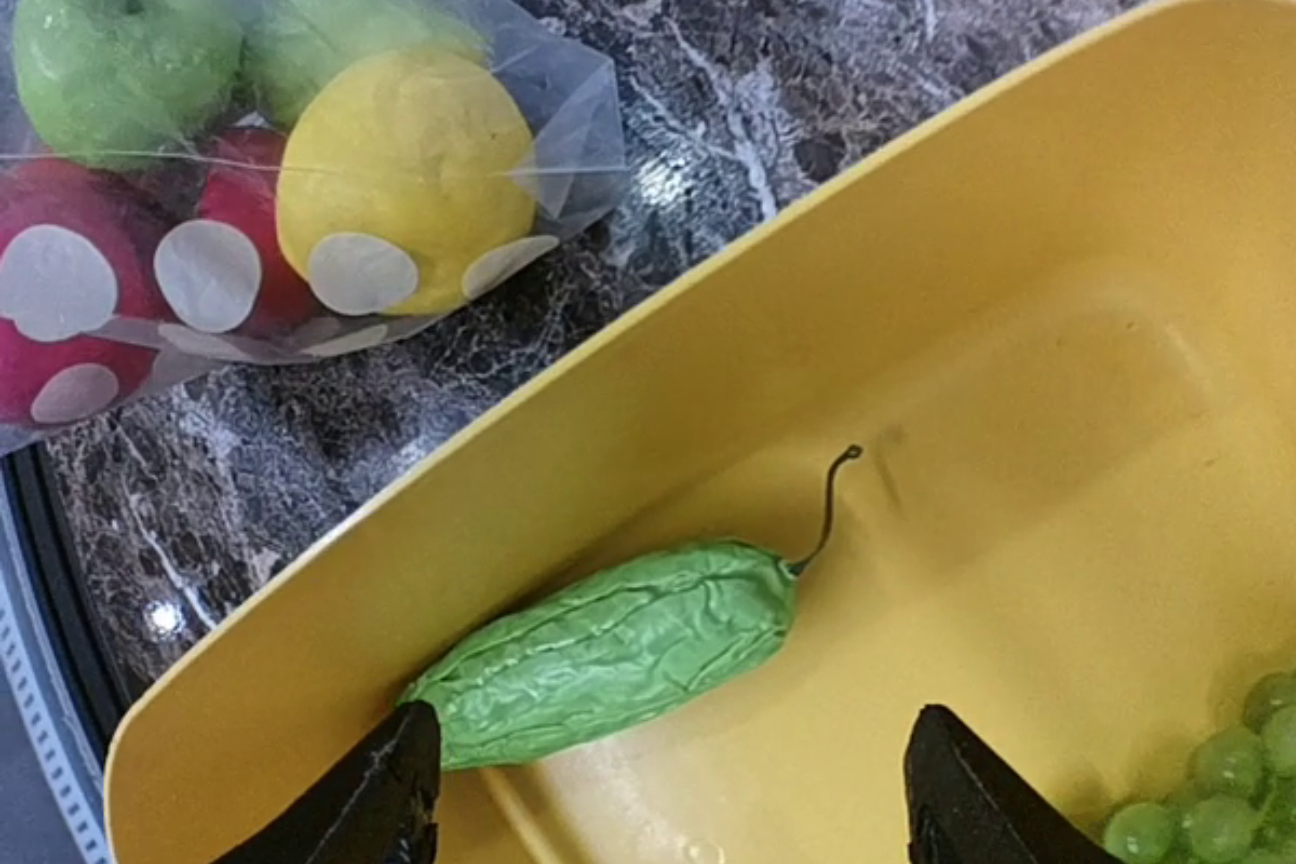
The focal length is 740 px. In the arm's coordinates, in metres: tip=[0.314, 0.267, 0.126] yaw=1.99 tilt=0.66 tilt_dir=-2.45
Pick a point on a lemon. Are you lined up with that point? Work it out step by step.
Lemon: pixel (400, 193)
Spot straight below the gripper: (739, 654)
Error right in the picture ≈ -0.073 m
Error up in the picture ≈ 0.106 m
Picture right, in the arm's axes = (cos(yaw), sin(yaw)) = (cos(1.99), sin(1.99)) = (-0.407, 0.913)
Picture up, in the arm's axes = (-sin(yaw), cos(yaw)) = (-0.913, -0.407)
Move = error right * picture right + error up * picture up = -0.073 * (-0.407, 0.913) + 0.106 * (-0.913, -0.407) = (-0.067, -0.110) m
New position = tip + move = (0.314, 0.267) + (-0.067, -0.110) = (0.247, 0.157) m
Length of the move = sqrt((-0.067)^2 + (-0.110)^2) = 0.129 m
Lined up (within 0.02 m)? 0.129 >= 0.02, so no
